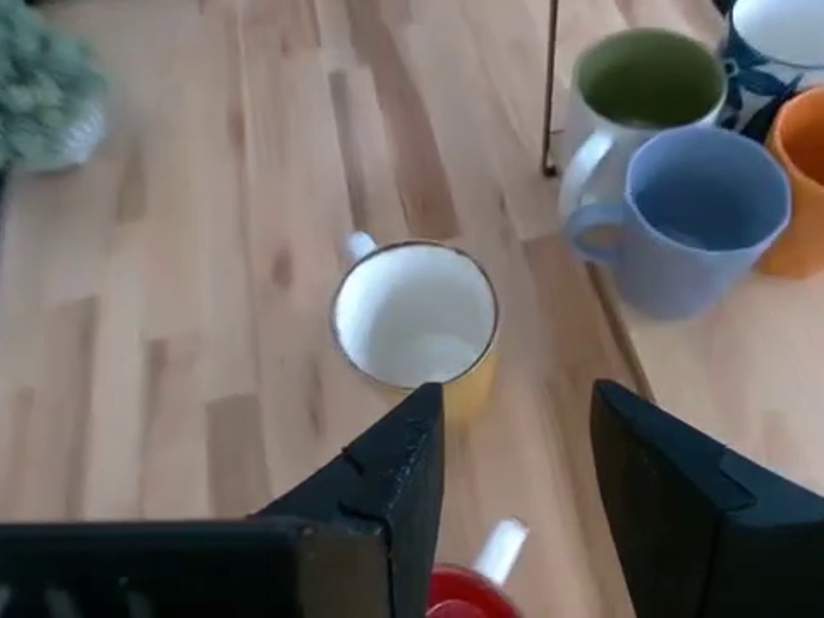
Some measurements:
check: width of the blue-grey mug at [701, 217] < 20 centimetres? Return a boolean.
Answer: True
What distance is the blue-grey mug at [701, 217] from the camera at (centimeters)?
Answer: 36.4
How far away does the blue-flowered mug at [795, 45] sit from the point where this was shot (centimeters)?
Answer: 33.3
